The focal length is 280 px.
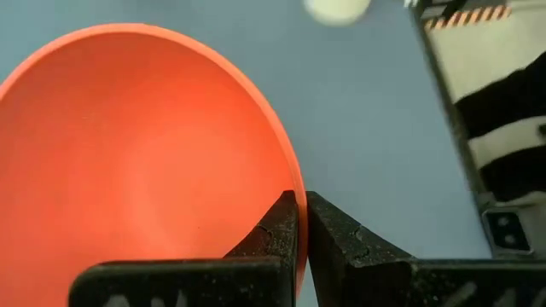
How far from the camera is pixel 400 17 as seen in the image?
1.252ft

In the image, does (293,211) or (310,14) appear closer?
(293,211)

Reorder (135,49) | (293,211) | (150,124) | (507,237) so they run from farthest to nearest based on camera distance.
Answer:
(507,237) > (150,124) > (135,49) > (293,211)

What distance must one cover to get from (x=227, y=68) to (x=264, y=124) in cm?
3.3

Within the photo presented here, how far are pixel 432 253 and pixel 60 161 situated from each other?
34.4 cm

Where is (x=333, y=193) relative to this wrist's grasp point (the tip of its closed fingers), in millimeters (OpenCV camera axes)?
(56, 22, 204)

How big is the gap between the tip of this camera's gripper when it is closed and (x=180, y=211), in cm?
8.1

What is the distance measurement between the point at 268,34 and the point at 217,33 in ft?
0.213

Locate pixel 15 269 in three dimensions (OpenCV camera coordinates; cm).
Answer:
(-11.8, 5.2, 12.5)

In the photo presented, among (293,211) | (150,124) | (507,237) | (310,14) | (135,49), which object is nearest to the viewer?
(293,211)

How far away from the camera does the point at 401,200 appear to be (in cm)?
31.6

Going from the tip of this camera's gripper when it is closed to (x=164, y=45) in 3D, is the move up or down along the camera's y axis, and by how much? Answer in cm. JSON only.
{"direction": "up", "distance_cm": 6.3}

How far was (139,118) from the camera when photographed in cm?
14.4

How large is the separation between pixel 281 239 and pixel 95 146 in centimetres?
12.6

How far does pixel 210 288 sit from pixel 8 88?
0.426 ft

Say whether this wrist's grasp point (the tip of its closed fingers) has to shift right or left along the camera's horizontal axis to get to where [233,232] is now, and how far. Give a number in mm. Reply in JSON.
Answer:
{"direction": "left", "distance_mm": 32}

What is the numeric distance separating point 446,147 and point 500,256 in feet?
0.430

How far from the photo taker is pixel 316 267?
0.275ft

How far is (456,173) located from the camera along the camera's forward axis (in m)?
0.329

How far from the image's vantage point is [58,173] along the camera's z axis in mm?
139

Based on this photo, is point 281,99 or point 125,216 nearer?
point 125,216

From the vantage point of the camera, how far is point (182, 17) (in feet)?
1.167

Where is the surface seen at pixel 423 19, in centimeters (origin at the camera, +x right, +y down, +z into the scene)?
(20.8, -19.3, 38.4)

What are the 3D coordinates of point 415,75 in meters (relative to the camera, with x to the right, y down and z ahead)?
(0.184, -0.106, 0.360)

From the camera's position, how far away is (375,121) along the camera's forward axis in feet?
1.112

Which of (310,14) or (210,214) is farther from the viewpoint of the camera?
(310,14)

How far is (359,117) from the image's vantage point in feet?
1.111
